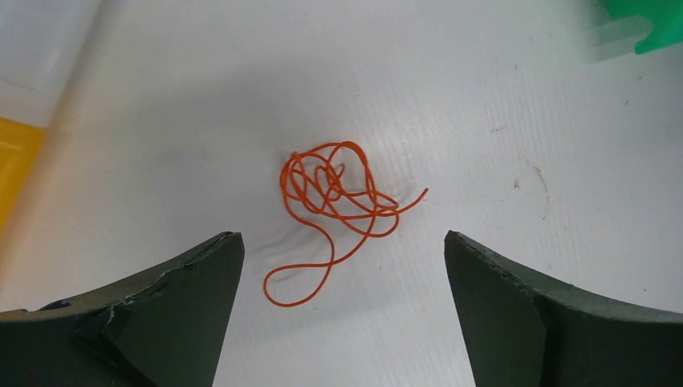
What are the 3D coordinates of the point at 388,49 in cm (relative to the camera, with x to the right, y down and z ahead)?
(2.3, -8.1, 19.2)

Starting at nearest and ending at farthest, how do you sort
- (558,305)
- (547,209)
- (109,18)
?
(558,305) → (109,18) → (547,209)

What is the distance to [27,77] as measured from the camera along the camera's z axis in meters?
0.175

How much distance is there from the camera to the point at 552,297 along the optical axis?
0.260ft

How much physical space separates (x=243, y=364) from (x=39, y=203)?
0.143 m

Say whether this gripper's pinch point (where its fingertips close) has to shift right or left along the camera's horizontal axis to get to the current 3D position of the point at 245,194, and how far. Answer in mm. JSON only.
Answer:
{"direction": "left", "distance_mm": 55}

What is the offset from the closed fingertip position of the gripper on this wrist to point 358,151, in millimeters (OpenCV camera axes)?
(8, -44, 49)

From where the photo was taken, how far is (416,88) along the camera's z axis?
0.197 m

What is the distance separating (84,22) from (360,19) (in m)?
0.141

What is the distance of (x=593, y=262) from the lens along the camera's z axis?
22.5 centimetres

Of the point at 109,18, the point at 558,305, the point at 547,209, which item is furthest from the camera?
the point at 547,209

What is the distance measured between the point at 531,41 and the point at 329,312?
19.8cm

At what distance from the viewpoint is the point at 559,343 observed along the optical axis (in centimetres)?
6.9

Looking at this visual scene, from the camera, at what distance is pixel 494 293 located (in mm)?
99

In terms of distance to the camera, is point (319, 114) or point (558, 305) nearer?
point (558, 305)

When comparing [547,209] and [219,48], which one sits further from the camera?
[547,209]

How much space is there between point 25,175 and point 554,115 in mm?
284

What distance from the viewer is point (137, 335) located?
7.6cm

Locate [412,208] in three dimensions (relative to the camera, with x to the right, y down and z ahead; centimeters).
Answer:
(3.9, 0.7, 20.7)

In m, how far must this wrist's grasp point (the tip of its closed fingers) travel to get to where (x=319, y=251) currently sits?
0.059

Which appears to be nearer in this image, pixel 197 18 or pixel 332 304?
pixel 197 18

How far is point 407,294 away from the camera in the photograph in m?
0.214

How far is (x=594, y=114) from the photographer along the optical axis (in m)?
0.211

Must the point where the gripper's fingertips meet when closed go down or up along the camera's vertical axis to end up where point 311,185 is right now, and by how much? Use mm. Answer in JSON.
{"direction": "up", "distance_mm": 24}

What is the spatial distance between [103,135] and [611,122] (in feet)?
0.963

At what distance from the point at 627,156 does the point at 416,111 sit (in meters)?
0.140

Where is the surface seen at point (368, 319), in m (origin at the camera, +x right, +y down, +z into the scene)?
(0.013, 0.075, 0.214)
